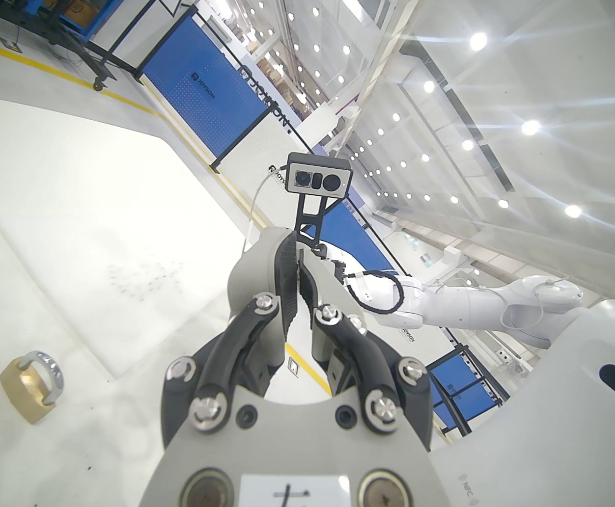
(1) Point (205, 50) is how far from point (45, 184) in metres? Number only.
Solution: 3.40
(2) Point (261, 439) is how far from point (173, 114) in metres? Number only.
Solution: 3.74
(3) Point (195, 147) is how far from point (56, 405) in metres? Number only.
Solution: 3.43
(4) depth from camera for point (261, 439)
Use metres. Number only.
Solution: 0.05
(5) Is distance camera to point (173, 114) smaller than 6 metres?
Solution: Yes.
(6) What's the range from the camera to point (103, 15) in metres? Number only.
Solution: 1.77
